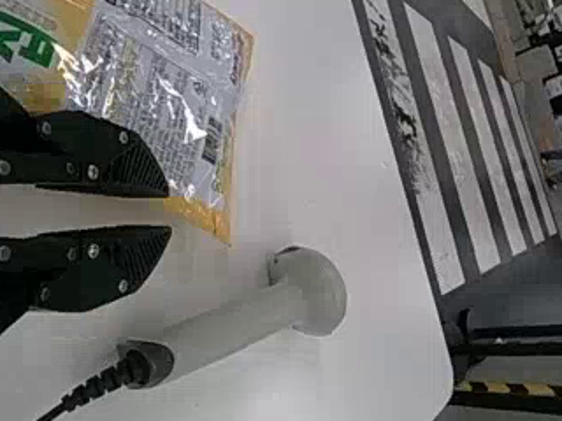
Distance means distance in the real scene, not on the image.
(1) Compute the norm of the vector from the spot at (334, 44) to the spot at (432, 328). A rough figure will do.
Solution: 40 cm
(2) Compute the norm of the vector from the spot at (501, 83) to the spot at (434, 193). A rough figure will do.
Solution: 349 cm
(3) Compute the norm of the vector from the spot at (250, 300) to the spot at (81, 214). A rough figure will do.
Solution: 12 cm
